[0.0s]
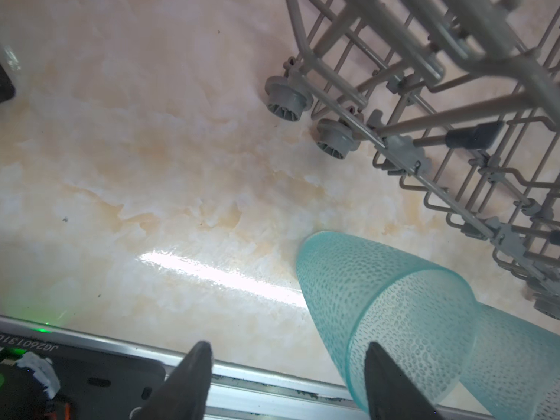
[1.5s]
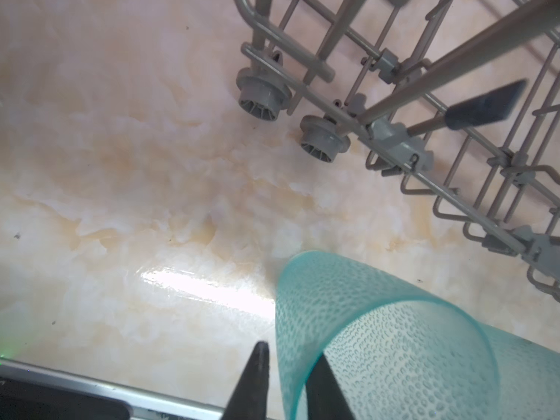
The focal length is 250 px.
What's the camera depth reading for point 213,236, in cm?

Approx. 18.0 cm.

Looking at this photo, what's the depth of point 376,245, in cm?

Approx. 20.3 cm.

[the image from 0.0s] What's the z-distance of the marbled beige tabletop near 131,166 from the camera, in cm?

Approx. 18.2 cm.

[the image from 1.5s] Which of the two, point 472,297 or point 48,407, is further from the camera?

Point 472,297.

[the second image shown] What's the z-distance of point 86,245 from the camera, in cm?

Approx. 16.7 cm.

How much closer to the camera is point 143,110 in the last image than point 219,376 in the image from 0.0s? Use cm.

5.8 cm.

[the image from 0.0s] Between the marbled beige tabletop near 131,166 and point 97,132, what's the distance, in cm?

Approx. 2.9 cm.

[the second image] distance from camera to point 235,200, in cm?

Approx. 18.1 cm.

